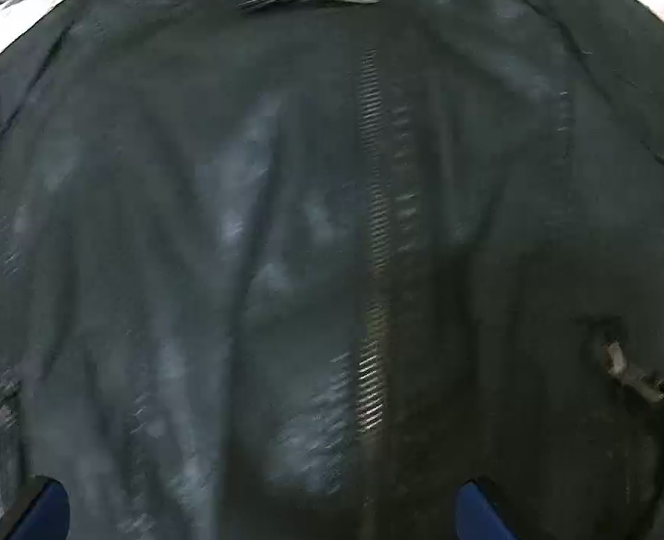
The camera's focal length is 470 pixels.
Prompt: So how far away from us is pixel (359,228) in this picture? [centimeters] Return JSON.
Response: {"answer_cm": 16.6}

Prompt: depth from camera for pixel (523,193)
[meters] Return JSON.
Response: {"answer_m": 0.167}

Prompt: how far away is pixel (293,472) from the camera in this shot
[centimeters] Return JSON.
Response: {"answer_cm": 14.2}

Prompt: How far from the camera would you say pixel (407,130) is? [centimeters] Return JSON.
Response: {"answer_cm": 17.6}

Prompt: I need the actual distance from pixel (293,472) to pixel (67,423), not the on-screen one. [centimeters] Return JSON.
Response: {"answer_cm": 9.4}

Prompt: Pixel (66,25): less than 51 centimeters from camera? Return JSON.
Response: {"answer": true}

